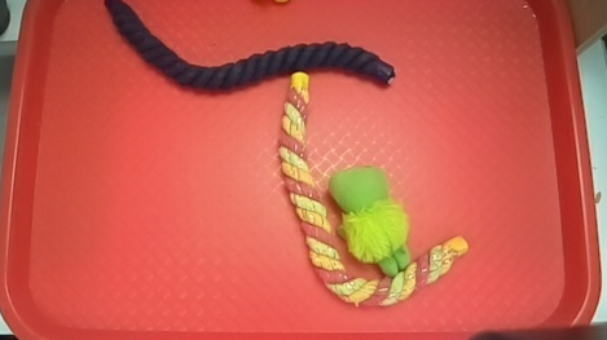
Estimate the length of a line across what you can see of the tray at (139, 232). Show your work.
Real span ~ 41.0 cm
Opposite edges: (4, 155), (588, 155)
Span in pixels = 588 - 4 = 584 px
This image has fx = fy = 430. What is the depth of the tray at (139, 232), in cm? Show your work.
Distance from the camera = focal length * real span / span in pixels = 430 * 41.0 / 584 = 30.2 cm
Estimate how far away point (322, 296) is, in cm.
28.9
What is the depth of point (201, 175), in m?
0.299
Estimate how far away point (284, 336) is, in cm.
28.2
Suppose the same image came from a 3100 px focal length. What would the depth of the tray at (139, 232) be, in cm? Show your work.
Distance from the camera = focal length * real span / span in pixels = 3100 * 41.0 / 584 = 217.6 cm
